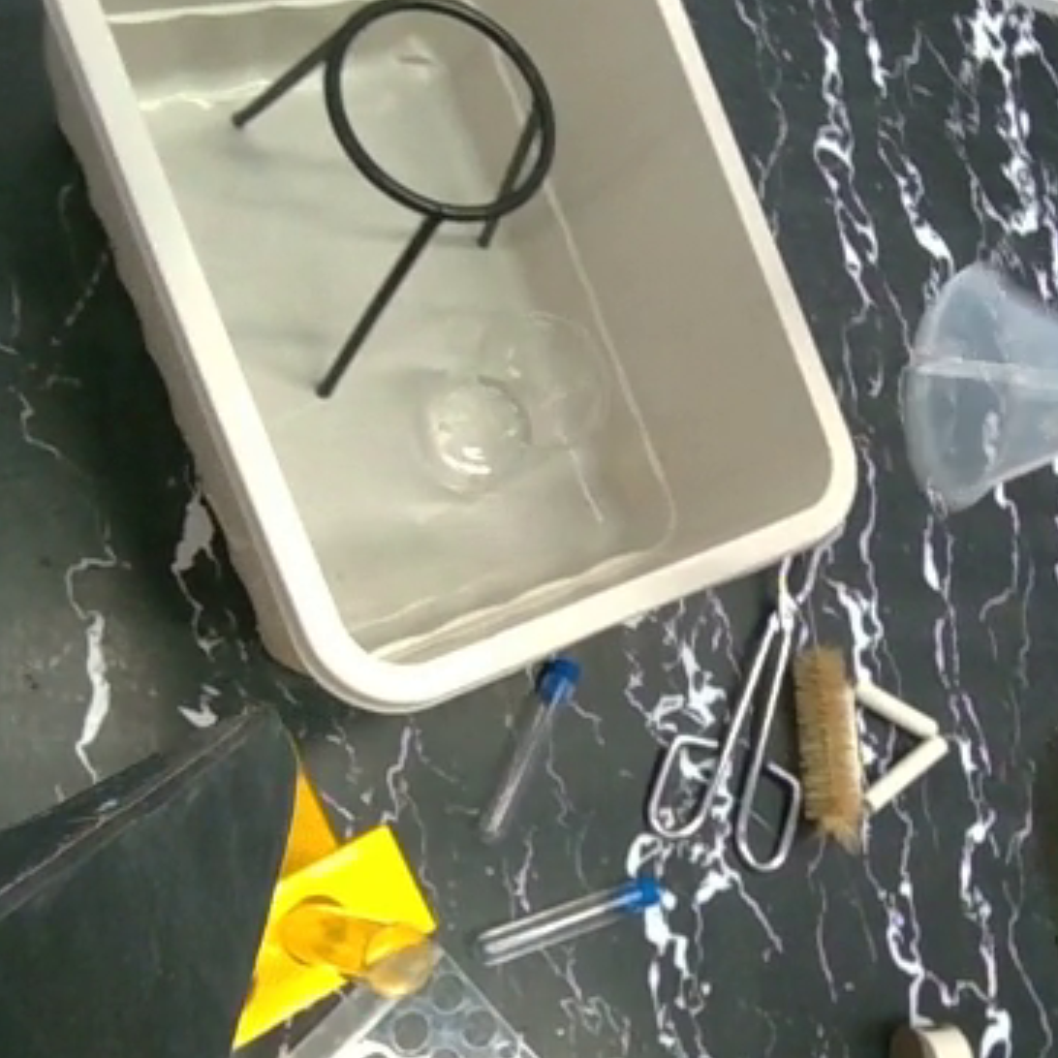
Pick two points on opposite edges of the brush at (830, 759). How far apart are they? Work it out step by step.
Physical span ≈ 9.1 cm
Opposite edges: (819, 646), (838, 840)
Span in the image = sqrt((838 - 819)^2 + (840 - 646)^2) = 195 px
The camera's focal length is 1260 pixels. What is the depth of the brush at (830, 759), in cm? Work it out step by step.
Distance from the camera = focal length * physical span / span in the image = 1260 * 9.1 / 195 = 58.8 cm
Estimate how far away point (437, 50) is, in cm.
55.6
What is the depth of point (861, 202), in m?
0.687
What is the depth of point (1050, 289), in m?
0.753
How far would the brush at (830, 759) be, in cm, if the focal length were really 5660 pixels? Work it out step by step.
Distance from the camera = focal length * physical span / span in the image = 5660 * 9.1 / 195 = 264.1 cm
